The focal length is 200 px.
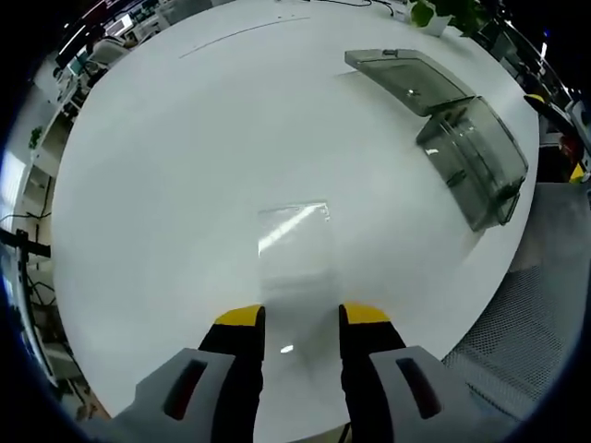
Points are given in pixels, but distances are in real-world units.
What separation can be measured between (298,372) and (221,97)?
0.272 metres

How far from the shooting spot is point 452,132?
4.25 inches

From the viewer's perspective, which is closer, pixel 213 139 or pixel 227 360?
pixel 227 360

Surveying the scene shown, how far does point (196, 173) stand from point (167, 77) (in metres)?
0.239

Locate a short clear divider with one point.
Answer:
(294, 242)

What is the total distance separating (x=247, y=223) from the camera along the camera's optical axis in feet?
0.455

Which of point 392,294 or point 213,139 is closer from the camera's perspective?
point 392,294

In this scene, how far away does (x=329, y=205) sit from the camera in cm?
14.2

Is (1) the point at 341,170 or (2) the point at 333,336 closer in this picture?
(2) the point at 333,336

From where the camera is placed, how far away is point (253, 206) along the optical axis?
0.466 ft

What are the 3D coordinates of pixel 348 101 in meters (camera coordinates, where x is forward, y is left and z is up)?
(0.169, -0.050, 0.121)

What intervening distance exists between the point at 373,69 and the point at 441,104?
79 mm

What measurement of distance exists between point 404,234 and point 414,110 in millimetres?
111

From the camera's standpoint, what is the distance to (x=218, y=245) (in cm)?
13.5

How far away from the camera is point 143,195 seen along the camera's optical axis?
14.6cm

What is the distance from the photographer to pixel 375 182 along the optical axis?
0.146 m

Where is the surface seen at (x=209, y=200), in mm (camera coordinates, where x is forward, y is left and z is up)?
(143, 72, 16)

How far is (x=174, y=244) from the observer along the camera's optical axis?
135 mm
